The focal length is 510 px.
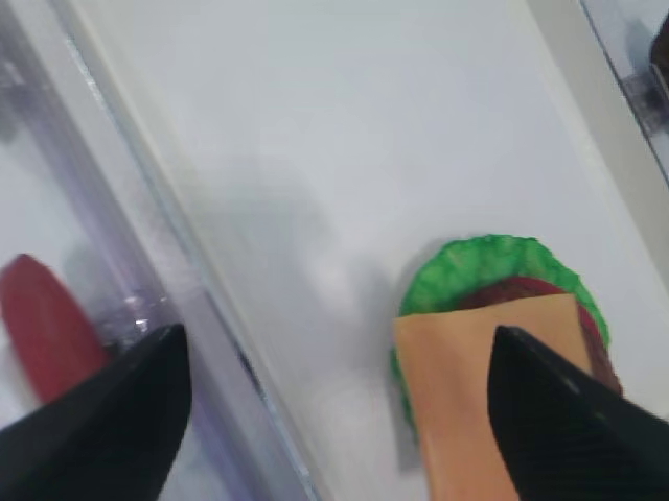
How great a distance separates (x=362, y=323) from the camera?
0.811ft

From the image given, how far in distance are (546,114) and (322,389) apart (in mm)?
195

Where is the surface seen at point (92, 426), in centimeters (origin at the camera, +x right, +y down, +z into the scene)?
(-3.7, 3.0, 7.8)

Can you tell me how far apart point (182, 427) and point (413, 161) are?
185mm

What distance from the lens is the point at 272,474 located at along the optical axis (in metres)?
0.227

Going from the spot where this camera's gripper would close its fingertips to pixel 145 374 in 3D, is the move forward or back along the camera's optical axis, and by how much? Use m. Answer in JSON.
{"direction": "back", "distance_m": 0.024}

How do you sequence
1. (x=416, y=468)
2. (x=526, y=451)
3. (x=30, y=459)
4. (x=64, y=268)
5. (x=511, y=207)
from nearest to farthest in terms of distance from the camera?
(x=30, y=459) → (x=526, y=451) → (x=64, y=268) → (x=416, y=468) → (x=511, y=207)

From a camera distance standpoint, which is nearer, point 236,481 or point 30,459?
point 30,459

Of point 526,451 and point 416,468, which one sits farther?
point 416,468

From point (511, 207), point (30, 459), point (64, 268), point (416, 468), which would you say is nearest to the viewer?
point (30, 459)

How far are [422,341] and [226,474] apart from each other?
0.106 meters

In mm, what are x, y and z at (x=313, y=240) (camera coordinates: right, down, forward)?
(-11, 6, 245)

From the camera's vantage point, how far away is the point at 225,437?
0.224 metres

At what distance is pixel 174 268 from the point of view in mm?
220

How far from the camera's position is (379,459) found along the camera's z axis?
243 mm

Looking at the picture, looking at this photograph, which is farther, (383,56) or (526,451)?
(383,56)

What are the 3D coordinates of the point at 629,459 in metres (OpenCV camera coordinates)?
(0.038, 0.030, 0.067)

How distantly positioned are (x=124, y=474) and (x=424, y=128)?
0.720 ft

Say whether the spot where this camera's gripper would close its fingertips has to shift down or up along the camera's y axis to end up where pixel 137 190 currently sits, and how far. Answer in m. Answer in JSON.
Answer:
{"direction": "up", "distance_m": 0.044}

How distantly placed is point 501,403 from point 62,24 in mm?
219

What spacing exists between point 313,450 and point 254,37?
0.196 m

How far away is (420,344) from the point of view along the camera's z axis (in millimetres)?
197

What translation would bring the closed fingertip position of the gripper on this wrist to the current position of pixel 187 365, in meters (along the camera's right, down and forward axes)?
(-0.036, 0.005, 0.000)

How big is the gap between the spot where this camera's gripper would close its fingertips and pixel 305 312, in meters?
0.120

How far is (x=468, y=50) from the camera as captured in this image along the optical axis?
0.281 metres

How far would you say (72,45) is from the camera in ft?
0.705

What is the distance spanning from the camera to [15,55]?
0.196m
